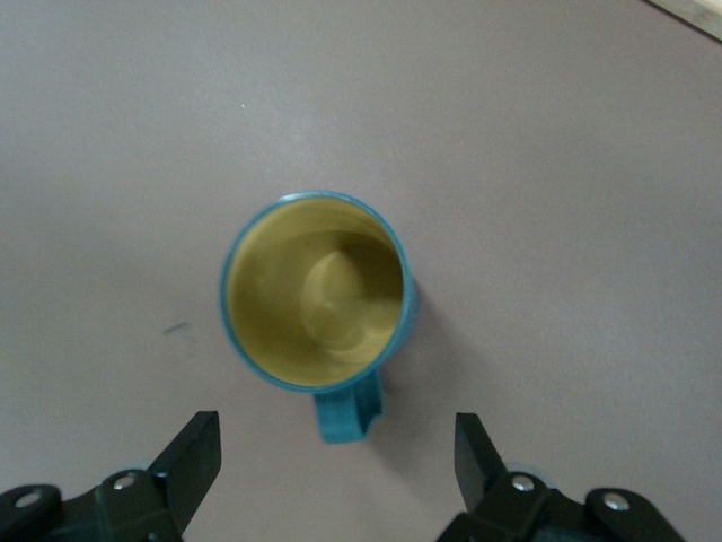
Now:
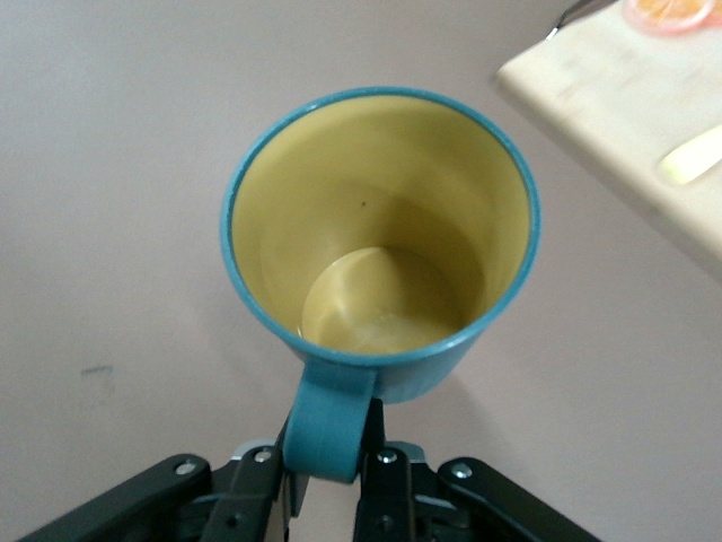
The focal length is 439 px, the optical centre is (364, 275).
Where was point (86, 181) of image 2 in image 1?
[95, 153]
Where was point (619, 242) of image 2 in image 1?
[657, 73]
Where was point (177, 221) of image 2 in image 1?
[196, 171]
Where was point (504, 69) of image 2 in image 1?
out of view
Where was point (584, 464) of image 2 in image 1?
[643, 310]
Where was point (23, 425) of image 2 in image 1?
[134, 386]
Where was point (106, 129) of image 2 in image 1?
[92, 92]
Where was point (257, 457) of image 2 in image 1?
on the gripper
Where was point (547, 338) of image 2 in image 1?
[590, 197]
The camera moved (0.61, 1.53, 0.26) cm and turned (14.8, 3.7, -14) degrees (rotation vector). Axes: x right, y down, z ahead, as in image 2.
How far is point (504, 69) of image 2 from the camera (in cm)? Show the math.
In image 1: out of view, so can't triangulate
Estimated depth ≈ 33.7 cm
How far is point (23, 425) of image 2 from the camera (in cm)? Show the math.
In image 1: (134, 386)
Lens distortion: small
Corrected for the turn = (134, 386) rotated by (-14.8, -3.7, 14) degrees = (36, 450)
Parallax in y = 450 - 425 = 25 px
Pixels from centre = 450 - 275 = 175 px
Depth = (focal length · move down - pixels from centre · move ahead) / parallax = (439 · 1.53 - 175 · 0.26) / 25 = (671.67 - 45.5) / 25 = 626.17 / 25 = 25.0 cm
